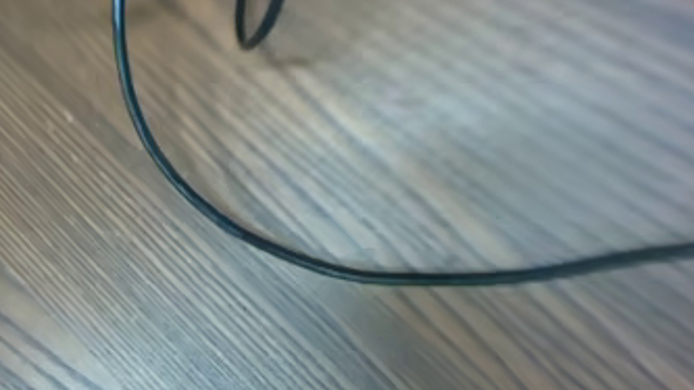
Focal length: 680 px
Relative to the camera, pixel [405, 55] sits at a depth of 0.280 meters.
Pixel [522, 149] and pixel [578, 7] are 0.057 meters apart.
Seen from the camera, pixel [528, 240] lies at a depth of 0.273 meters.
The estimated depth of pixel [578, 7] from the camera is 0.272 meters.
